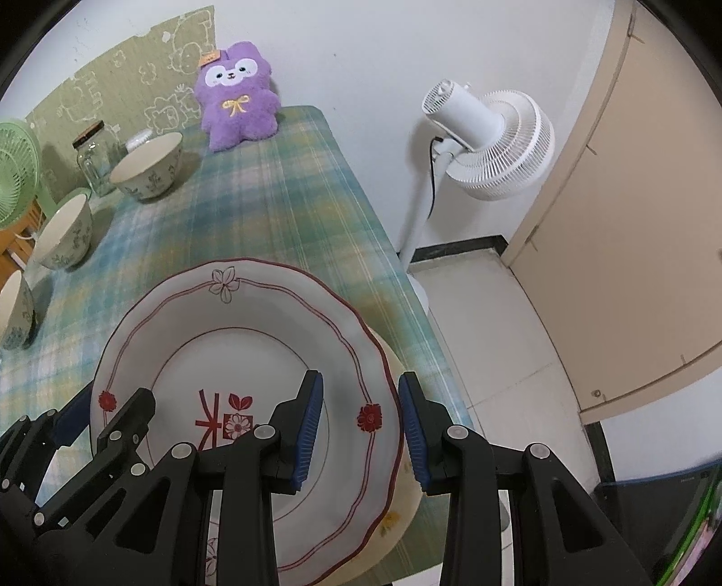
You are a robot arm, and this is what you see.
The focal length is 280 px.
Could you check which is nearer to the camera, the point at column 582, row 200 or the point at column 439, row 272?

the point at column 582, row 200

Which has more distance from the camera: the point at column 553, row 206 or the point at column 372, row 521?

the point at column 553, row 206

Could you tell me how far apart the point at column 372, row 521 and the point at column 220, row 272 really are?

144 mm

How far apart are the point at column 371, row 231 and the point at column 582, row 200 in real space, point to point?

920 mm

